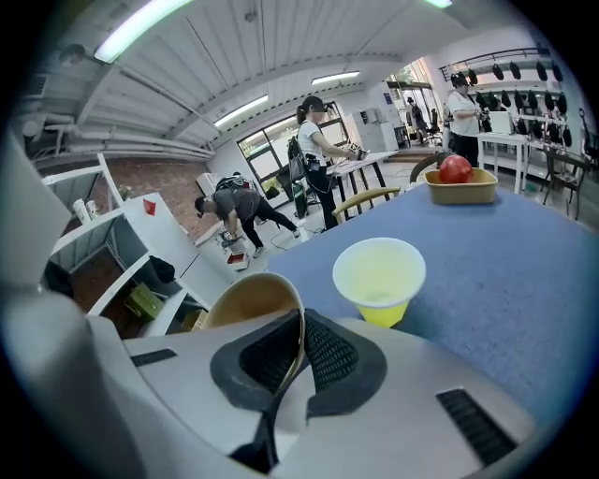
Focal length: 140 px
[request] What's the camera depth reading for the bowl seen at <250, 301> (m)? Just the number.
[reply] 0.14
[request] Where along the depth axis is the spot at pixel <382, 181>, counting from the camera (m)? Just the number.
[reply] 1.33
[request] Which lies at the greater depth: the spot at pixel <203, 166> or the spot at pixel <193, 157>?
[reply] spot at pixel <203, 166>
